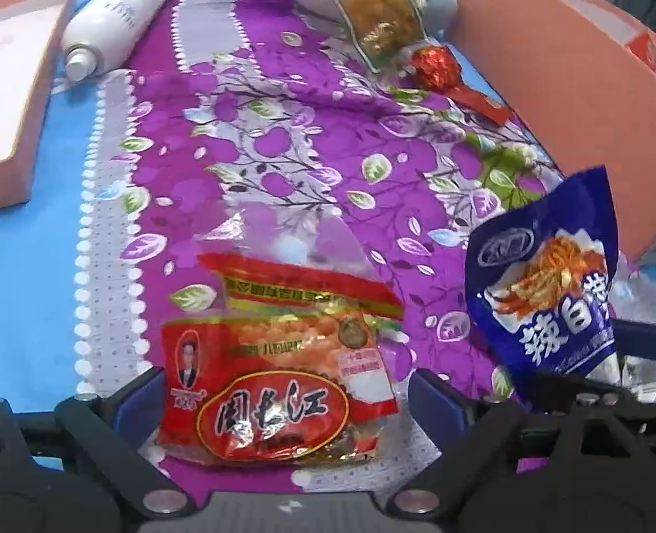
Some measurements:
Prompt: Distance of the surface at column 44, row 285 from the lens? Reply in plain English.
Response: Seen from the camera, the surface at column 44, row 285 lies at a depth of 16.4 centimetres.

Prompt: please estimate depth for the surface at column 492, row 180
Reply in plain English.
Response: The camera sees the surface at column 492, row 180 at a depth of 26.2 centimetres.

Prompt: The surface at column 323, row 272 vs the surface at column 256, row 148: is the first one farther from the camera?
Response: No.

